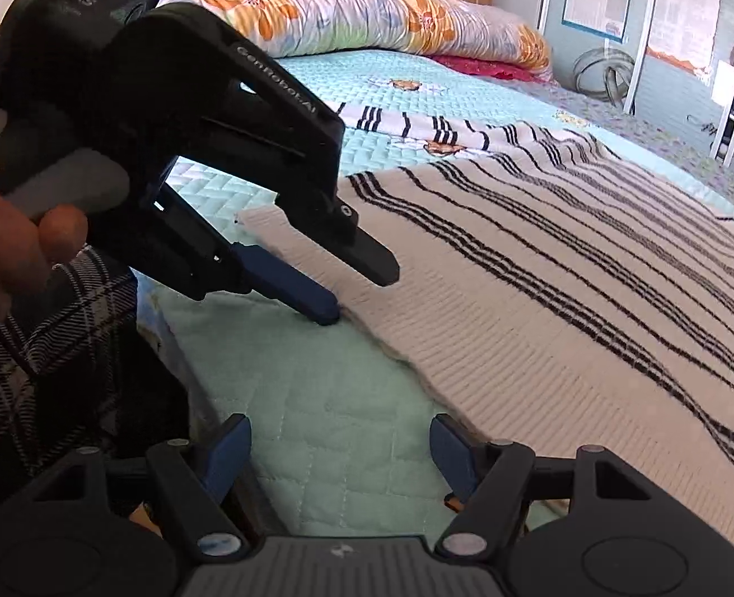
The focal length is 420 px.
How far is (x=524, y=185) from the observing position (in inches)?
13.98

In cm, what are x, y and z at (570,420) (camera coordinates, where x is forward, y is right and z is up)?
(15.6, 8.7, -5.0)

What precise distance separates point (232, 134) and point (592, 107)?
4.371ft

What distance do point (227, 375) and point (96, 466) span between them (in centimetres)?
10.4

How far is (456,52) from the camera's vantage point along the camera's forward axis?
1137 mm

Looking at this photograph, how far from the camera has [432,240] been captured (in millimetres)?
256

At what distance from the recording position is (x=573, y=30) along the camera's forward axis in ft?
6.381

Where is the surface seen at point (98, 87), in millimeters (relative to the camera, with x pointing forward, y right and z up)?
(100, -84, 69)

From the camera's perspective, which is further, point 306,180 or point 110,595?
point 306,180

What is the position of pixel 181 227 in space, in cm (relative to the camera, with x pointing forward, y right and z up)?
(16.7, -8.0, 3.2)

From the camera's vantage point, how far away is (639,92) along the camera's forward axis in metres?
1.795

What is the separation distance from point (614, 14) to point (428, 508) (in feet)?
9.023

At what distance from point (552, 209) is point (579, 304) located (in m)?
0.133

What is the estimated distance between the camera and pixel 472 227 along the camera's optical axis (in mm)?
275

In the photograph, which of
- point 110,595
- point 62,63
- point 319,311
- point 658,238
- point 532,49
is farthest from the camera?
point 532,49

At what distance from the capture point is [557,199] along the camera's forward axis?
0.344m

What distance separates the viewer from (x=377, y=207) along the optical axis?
0.929 ft

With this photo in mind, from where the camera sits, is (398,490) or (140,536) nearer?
(140,536)

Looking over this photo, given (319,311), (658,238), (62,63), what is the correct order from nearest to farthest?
(62,63), (319,311), (658,238)

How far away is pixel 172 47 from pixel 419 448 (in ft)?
0.527

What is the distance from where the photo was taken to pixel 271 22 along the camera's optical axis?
740mm

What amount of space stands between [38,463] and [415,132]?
47.9cm

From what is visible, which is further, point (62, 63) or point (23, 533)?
point (62, 63)
